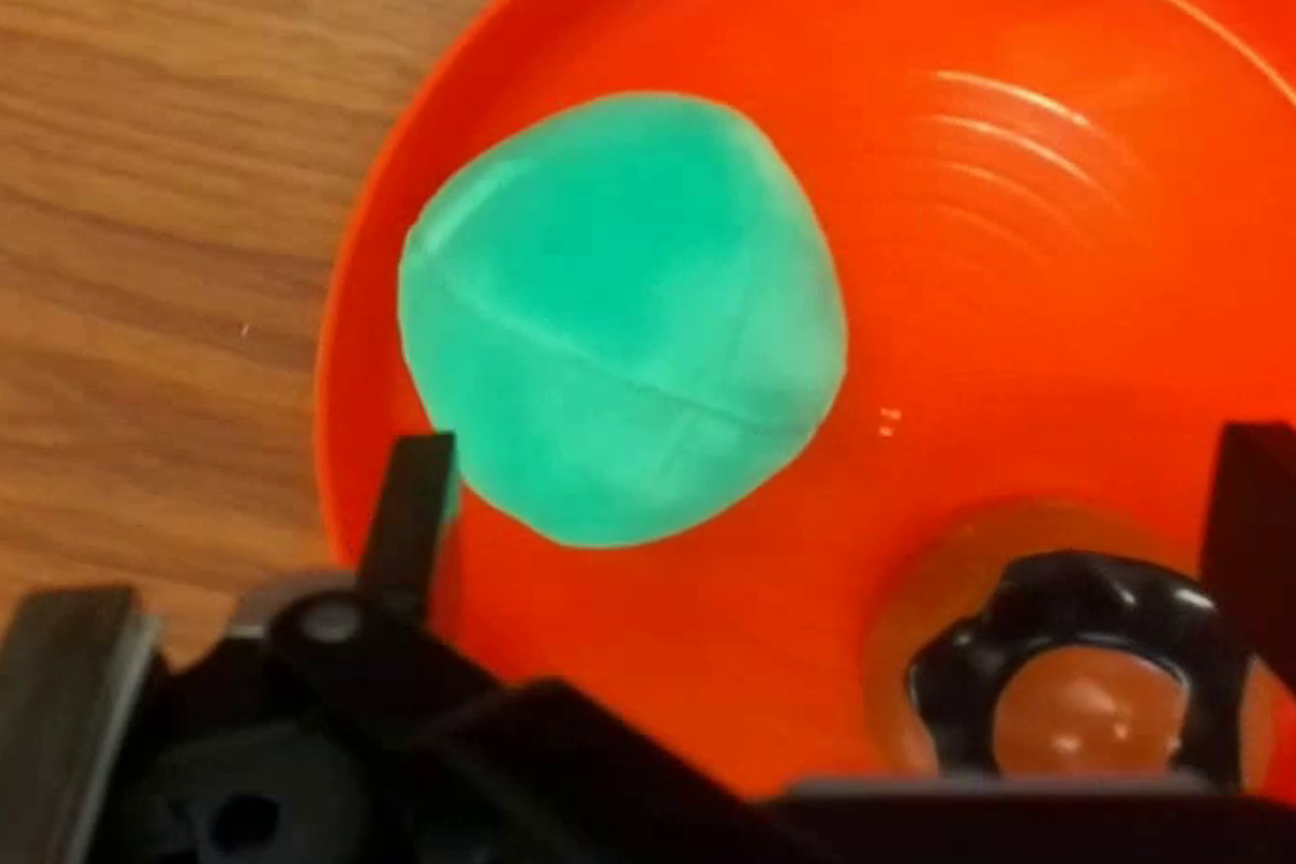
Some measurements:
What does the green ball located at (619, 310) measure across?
5.9 cm
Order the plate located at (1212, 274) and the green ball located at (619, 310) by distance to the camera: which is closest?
The green ball
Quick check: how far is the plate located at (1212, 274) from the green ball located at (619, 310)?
10.4 cm
